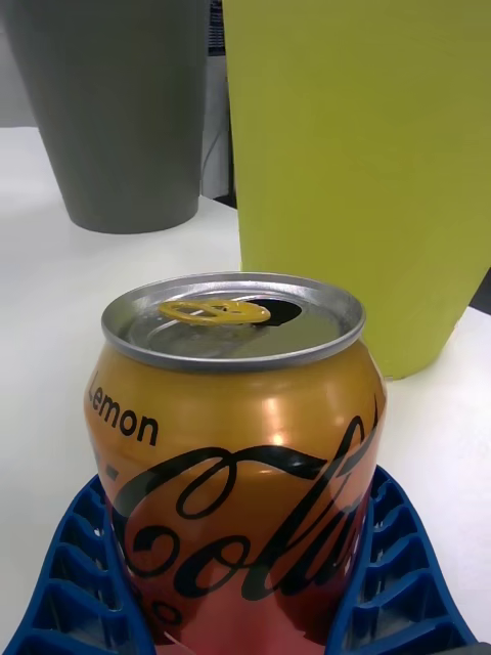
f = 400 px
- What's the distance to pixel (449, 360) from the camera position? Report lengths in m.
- Depth: 0.293 meters.
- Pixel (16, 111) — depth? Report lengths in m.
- Estimated at 0.911 meters.
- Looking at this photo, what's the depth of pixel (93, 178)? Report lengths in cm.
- That's 41.3 centimeters.
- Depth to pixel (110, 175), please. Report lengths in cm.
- The depth is 40.9 centimeters.
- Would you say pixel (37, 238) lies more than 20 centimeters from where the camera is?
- yes
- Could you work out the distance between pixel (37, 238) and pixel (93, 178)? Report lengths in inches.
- Roughly 3.9 inches in a straight line.
